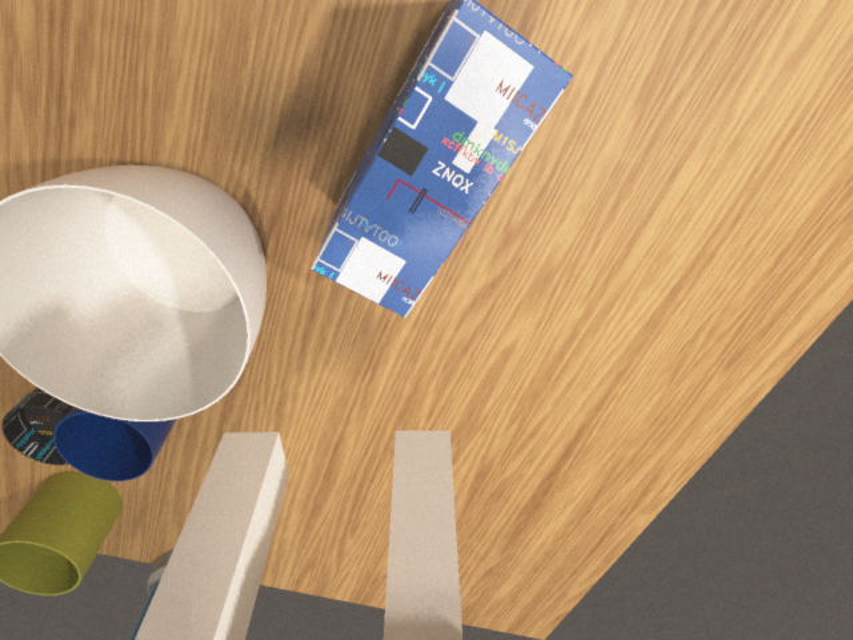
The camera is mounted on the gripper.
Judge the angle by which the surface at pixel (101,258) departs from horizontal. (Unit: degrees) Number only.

68

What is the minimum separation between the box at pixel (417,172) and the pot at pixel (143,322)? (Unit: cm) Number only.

3.4

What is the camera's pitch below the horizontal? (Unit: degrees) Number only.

59

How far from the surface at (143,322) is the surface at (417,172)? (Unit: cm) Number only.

20.9

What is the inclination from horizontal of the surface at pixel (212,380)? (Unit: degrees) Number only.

86

